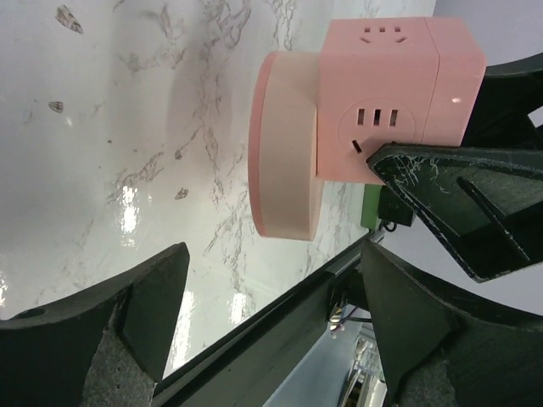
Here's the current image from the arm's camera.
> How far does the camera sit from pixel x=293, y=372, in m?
0.495
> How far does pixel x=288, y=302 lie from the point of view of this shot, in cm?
42.7
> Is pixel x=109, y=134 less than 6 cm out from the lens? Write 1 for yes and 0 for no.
0
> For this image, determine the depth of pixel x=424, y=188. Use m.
0.142
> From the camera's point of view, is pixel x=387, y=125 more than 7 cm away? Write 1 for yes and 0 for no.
1
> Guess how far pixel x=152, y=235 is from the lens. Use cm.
19.5
